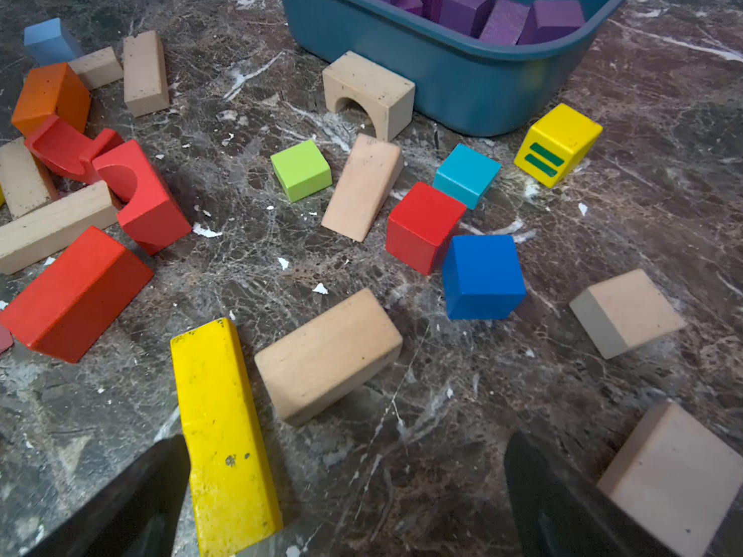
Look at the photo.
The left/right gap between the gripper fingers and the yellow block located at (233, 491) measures 4.4 cm to the left.
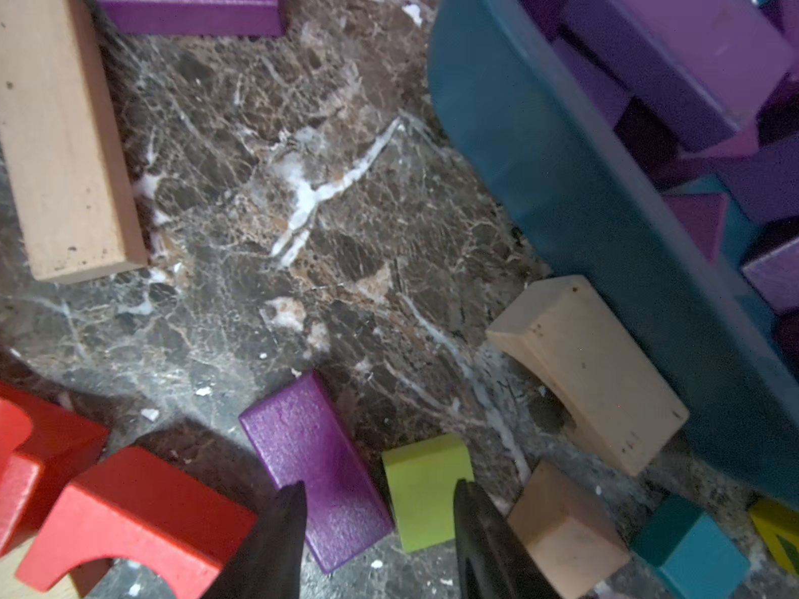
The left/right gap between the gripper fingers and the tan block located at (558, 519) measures 6.2 cm to the right.
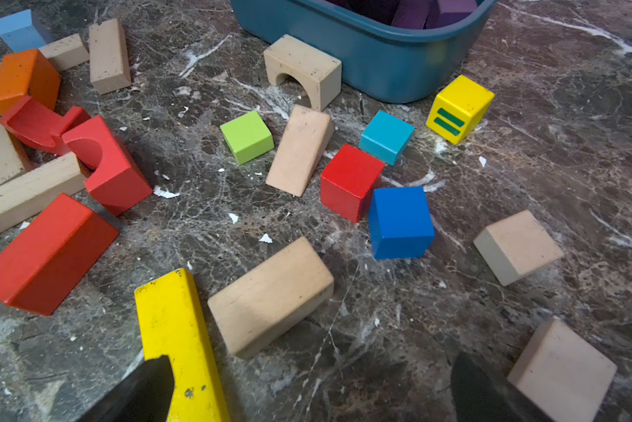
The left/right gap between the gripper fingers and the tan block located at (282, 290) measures 1.3 cm to the left.
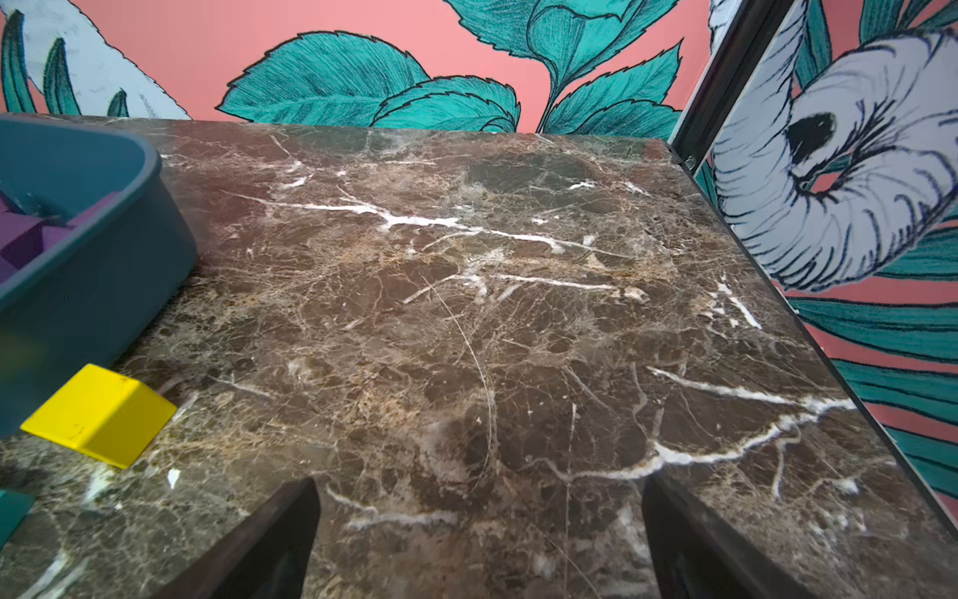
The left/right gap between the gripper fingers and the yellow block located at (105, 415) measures 15.5 cm to the left.
